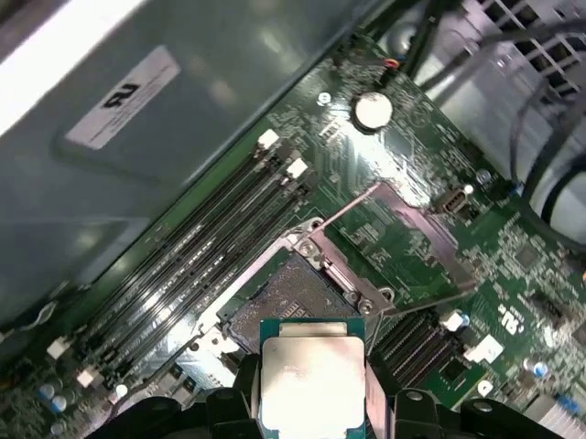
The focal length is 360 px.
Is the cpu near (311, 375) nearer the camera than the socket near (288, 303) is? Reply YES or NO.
YES
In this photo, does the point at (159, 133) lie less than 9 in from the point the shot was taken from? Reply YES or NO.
YES
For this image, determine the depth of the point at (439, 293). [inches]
About 8 in
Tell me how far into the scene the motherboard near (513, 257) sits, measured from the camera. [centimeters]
About 21 cm
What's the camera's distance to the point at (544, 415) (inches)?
About 8 in
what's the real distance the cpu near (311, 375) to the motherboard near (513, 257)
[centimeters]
About 14 cm
